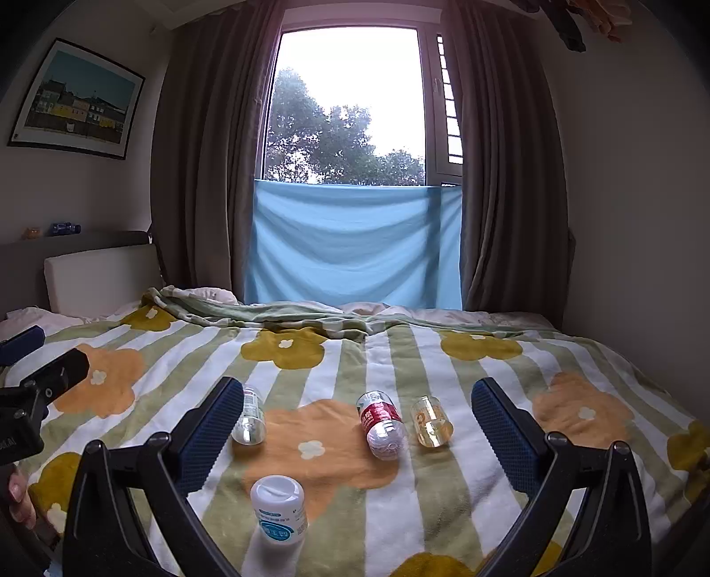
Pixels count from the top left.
Input: Length of the straight line joining the point at (276,505) and the red-labelled cup at pixel (382,424)?
Output: 8.3 inches
Input: Who is nearer to the camera, the point at (370,506) or the amber cup at pixel (431,422)?
Output: the point at (370,506)
Input: Which of the two, the red-labelled cup at pixel (382,424) or the point at (320,263), is further from the camera?
Output: the point at (320,263)
Input: camera to the point at (322,436) distance pls
Output: 17.0 inches
Input: How far off is the point at (169,236) from whoever took this picture?
Output: 43.7 inches
Input: Which is farther out, the point at (313,165) or the point at (520,359)?
Output: the point at (313,165)
Input: From the camera, how far is the point at (276,505)?
Output: 8.6 inches
